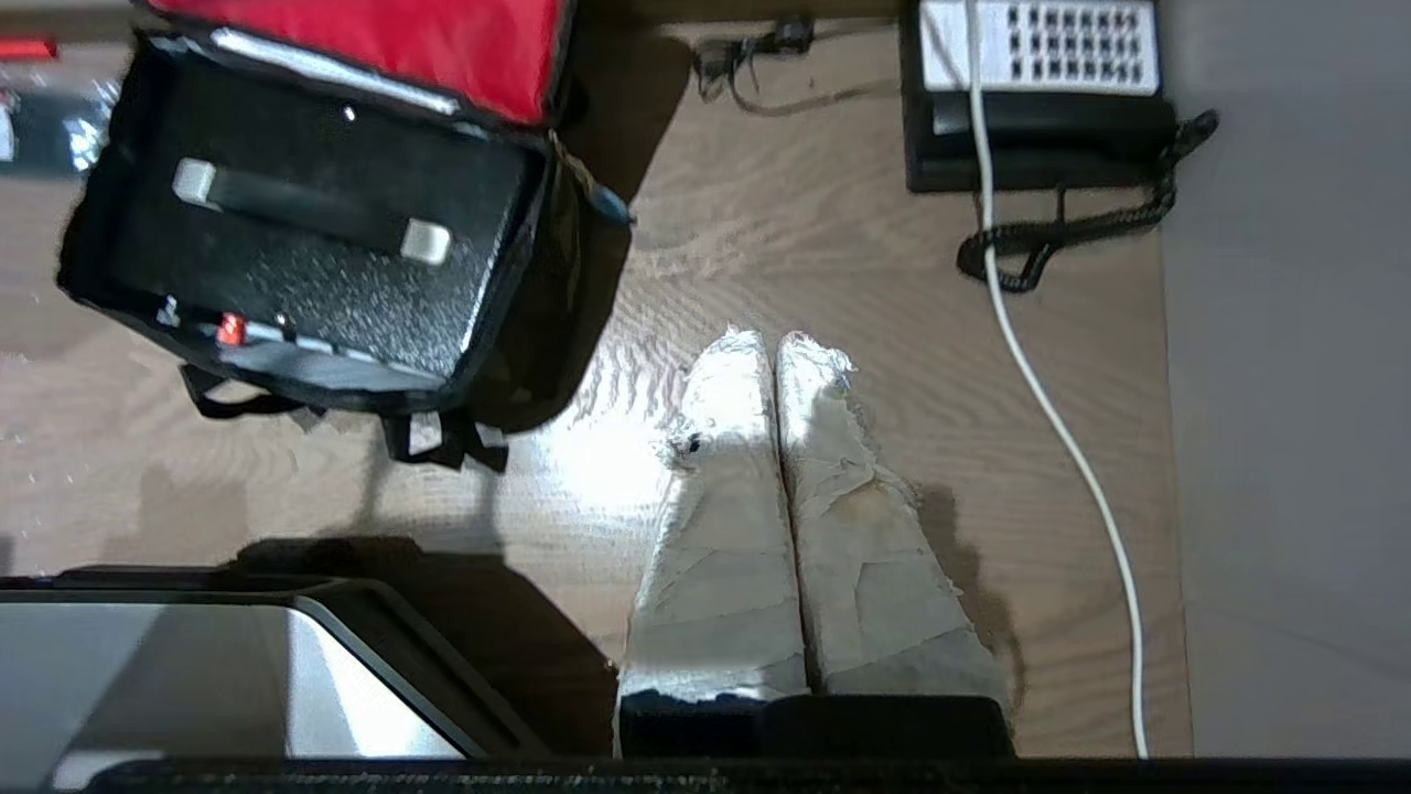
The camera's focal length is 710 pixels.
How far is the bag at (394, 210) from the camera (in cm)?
48.1
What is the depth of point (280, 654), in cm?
36.4
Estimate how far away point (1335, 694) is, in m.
0.45
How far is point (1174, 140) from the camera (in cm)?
56.2
